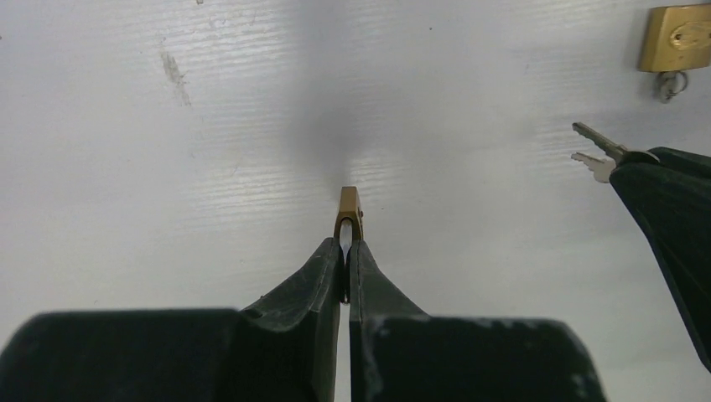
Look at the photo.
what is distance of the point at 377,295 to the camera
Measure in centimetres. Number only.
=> 8.7
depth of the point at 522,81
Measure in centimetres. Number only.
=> 19.5
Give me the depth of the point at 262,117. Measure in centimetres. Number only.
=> 18.9
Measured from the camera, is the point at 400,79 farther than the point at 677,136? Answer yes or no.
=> no
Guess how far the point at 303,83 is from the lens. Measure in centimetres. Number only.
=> 18.4
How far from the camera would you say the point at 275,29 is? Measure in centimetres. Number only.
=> 17.3
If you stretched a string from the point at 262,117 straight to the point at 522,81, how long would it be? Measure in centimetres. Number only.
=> 14.1
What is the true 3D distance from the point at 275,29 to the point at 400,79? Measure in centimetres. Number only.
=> 6.6
